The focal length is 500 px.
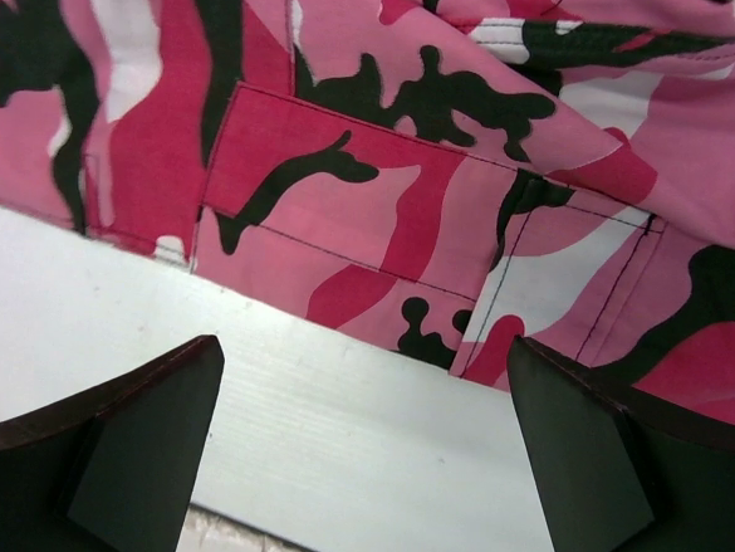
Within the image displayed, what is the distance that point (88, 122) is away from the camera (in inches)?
10.20

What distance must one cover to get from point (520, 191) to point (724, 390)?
5.51 inches

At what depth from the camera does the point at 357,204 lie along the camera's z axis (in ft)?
0.810

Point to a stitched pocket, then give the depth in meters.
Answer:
(341, 211), 0.249 meters

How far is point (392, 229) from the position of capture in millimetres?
247

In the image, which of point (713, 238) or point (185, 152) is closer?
point (713, 238)

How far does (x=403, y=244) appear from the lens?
0.813ft

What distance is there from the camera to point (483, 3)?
19.7cm

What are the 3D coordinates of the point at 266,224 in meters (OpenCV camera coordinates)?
(-0.052, -0.027, 0.258)

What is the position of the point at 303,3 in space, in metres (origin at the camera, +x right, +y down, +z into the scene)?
(-0.029, -0.122, 0.221)

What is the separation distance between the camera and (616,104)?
0.212 metres

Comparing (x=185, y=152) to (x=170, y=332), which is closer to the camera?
(x=185, y=152)

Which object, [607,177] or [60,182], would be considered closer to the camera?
[607,177]

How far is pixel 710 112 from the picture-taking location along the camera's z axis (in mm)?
202

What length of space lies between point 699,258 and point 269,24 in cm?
22.0

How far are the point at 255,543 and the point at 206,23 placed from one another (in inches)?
12.09

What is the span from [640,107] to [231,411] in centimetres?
26.6

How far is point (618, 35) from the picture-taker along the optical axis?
0.625 feet
